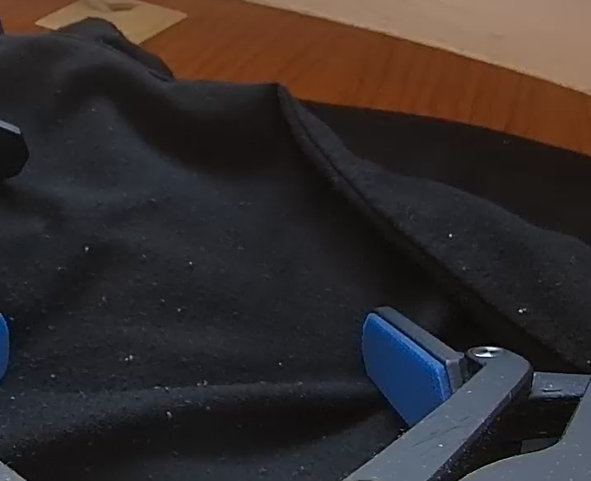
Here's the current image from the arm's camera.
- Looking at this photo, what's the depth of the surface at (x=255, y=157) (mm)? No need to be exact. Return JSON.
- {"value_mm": 211}
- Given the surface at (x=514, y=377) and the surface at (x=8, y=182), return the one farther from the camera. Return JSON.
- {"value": "surface at (x=8, y=182)"}
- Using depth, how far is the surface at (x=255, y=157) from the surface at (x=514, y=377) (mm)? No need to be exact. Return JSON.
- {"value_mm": 141}
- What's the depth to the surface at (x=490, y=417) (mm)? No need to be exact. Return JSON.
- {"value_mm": 77}
